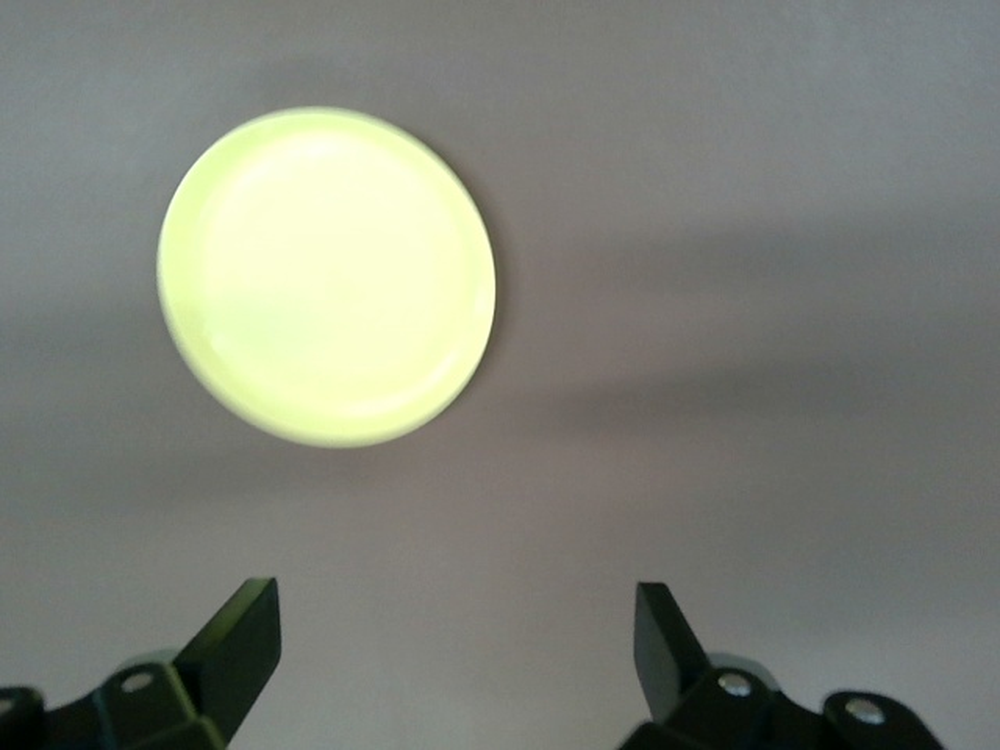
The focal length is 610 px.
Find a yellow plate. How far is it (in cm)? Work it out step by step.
Position in the image: (328, 285)
Edge pixels: (158, 278), (494, 278)
Size in the image = 494 - 158 = 336 px
True size: about 18.6 cm
Distance from the camera = focal length * true size / size in the image = 610 * 18.6 / 336 = 33.8 cm
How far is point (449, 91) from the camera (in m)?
0.32
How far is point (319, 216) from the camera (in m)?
0.33
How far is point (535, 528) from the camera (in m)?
0.40
